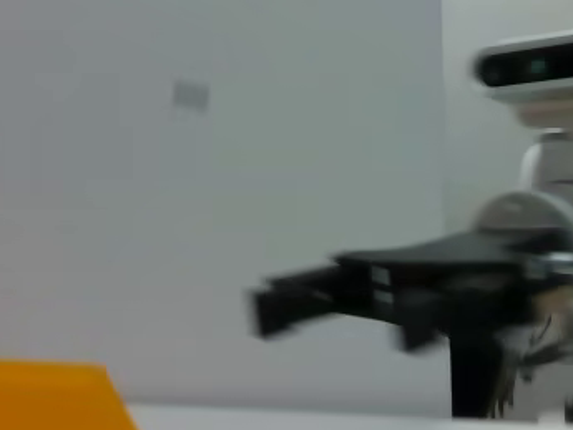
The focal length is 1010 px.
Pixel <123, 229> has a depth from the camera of 33.2 inches.
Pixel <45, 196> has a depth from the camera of 33.3 inches.
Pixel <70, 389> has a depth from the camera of 20.5 inches.
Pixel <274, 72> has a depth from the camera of 32.0 inches.
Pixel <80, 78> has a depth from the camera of 32.6 inches.
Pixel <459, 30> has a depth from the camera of 99.8 inches.
